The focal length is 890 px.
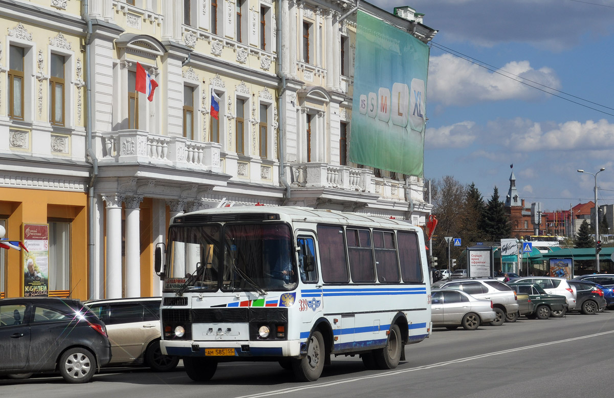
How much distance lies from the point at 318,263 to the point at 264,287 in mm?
1170

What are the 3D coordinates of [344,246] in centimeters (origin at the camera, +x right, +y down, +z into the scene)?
(66, 83, 1561)

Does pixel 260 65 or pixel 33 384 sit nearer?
pixel 33 384

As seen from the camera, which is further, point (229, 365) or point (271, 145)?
point (271, 145)

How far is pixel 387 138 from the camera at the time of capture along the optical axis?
40.4 m

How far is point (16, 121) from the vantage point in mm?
22609

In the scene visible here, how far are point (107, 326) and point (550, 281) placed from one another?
24.1 meters

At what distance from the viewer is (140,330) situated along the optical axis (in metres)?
17.0

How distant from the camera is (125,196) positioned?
82.3 ft

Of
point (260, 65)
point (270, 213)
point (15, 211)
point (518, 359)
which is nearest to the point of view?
point (270, 213)

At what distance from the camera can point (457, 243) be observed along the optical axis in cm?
6159

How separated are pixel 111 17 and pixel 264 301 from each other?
1417cm

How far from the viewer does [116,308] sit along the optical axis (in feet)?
56.4

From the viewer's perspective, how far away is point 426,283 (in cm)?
1858

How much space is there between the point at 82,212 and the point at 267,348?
12610mm

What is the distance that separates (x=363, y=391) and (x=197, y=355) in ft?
9.26

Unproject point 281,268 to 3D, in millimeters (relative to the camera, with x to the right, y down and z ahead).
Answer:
(-394, 1087, 13891)

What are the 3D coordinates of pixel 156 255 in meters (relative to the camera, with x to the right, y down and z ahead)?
(-2.42, 0.91, 14.31)

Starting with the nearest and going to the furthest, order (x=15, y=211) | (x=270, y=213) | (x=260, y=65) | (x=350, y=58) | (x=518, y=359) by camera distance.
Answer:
(x=270, y=213), (x=518, y=359), (x=15, y=211), (x=260, y=65), (x=350, y=58)

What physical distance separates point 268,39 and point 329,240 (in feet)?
63.6

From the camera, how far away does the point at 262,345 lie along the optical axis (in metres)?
13.6

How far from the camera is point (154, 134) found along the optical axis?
82.4 feet

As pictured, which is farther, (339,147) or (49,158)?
(339,147)
